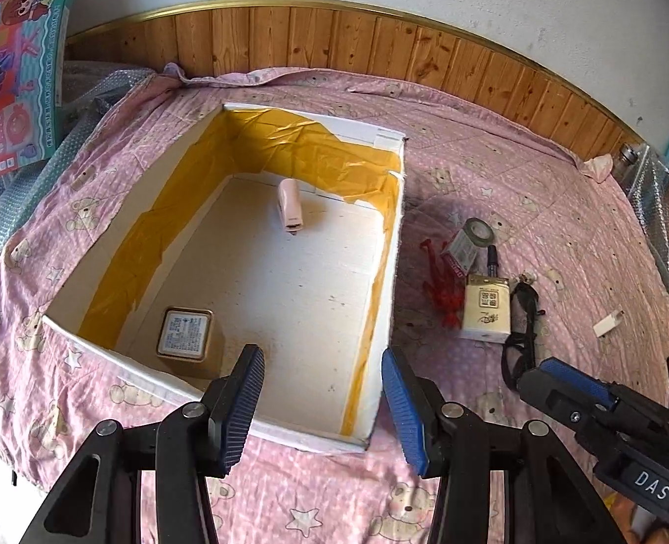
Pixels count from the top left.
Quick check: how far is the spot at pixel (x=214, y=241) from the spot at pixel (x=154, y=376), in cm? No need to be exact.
23 cm

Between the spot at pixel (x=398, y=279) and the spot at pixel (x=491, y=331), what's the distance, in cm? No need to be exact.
12 cm

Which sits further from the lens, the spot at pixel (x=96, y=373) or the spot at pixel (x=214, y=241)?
the spot at pixel (x=214, y=241)

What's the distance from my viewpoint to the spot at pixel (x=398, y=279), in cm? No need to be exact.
34 cm

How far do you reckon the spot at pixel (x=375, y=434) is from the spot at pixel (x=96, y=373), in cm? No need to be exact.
28 cm

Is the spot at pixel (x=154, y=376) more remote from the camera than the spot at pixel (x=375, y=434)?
no

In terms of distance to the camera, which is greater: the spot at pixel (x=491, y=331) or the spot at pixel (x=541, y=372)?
the spot at pixel (x=491, y=331)

